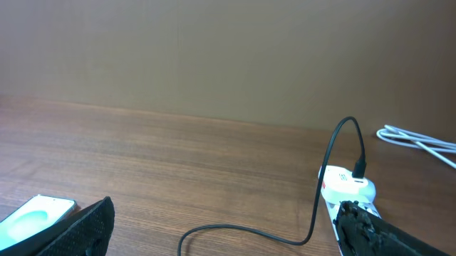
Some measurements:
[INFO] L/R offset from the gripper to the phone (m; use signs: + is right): -0.250
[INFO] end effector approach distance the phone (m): 0.166
